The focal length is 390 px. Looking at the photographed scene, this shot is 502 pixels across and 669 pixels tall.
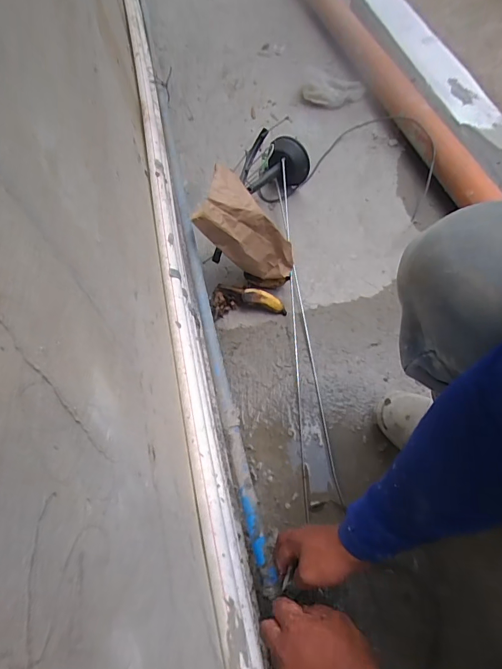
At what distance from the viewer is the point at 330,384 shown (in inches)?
29.81

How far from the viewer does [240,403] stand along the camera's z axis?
2.474 feet

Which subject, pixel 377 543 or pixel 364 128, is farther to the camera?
pixel 364 128

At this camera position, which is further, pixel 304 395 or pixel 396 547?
pixel 304 395

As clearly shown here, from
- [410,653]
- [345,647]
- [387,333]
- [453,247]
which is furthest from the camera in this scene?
[387,333]

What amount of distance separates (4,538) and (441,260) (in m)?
0.383

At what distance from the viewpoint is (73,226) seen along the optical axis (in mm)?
218

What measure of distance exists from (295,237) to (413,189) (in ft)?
1.119

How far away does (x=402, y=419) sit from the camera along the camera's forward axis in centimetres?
65.5

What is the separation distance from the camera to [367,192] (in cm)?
100.1

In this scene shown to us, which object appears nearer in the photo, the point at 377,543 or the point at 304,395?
the point at 377,543

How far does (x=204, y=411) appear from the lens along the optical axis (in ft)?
1.619

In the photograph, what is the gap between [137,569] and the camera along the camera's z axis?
0.645 ft

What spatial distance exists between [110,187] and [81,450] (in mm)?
284

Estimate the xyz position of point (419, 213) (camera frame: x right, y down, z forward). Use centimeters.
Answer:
(41.6, -29.8, 96.1)

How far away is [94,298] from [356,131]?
1.041m

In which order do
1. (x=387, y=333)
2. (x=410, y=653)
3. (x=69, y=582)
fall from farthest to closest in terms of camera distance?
(x=387, y=333), (x=410, y=653), (x=69, y=582)

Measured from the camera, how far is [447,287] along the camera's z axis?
0.368 m

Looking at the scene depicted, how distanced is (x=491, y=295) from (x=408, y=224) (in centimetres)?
65.9

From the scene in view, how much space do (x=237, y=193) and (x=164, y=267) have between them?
0.224m

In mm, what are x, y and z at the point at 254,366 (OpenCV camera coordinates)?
(7, 65, 781)

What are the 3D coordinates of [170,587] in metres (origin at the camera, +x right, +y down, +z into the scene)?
(-0.054, 0.169, 0.260)

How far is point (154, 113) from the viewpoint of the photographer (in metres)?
0.763
